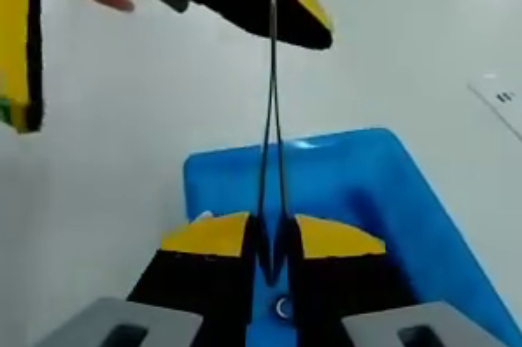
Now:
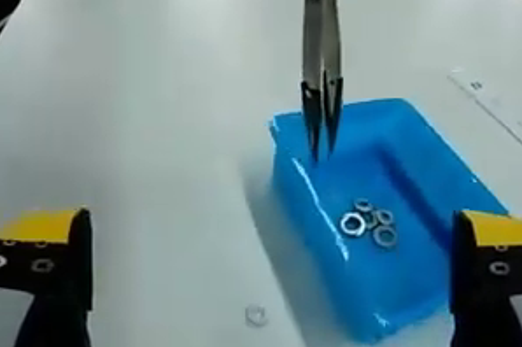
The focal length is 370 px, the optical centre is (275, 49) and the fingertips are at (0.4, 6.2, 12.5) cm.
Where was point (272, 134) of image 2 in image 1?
[184, 174]
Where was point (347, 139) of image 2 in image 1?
[310, 181]
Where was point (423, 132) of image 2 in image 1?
[407, 170]
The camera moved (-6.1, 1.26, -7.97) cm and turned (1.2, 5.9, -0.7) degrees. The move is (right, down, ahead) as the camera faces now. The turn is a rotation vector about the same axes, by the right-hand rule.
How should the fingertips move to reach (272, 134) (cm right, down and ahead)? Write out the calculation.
Same point in image 1: (184, 174)
Lens distortion: small
Corrected for the turn = (184, 174) rotated by (-1.2, -5.9, 0.7) degrees = (140, 185)
Shift in x = 140 - 272 = -132 px
Pixels from centre = 140 - 275 = -135 px
Depth = (focal length · move right - pixels from centre · move ahead) / shift = (370 · (-6.1) - (-135) · (-7.97)) / (-132) = (-2257 - 1075.95) / (-132) = -3332.95 / (-132) = 25.2 cm
Right of the camera = (x - centre x) · depth / focal length = (272 - 275) · 25.2 / 370 = -0.2 cm
Down from the camera = (y - centre y) · depth / focal length = (134 - 49) · 25.2 / 370 = 5.8 cm
From the fingertips = (right, down, depth) - fingertips = (-0.2, 5.8, 25.2) - (0.4, 6.2, 12.5) = (-0.6, -0.4, 12.7) cm
Is that point where the fingertips would close? no
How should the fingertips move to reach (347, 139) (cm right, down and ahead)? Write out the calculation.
Same point in image 1: (310, 181)
Lens distortion: small
Corrected for the turn = (310, 181) rotated by (-1.2, -5.9, 0.7) degrees = (270, 189)
Shift in x = 270 - 347 = -77 px
Pixels from centre = 270 - 275 = -5 px
Depth = (focal length · move right - pixels from centre · move ahead) / shift = (370 · (-6.1) - (-5) · (-7.97)) / (-77) = (-2257 - 39.85) / (-77) = -2296.85 / (-77) = 29.8 cm
Right of the camera ≈ 6.0 cm
Down from the camera ≈ 7.5 cm
From the fingertips = (right, down, depth) - fingertips = (6.0, 7.5, 29.8) - (0.4, 6.2, 12.5) = (5.6, 1.3, 17.3) cm
Is that point where the fingertips would close? no
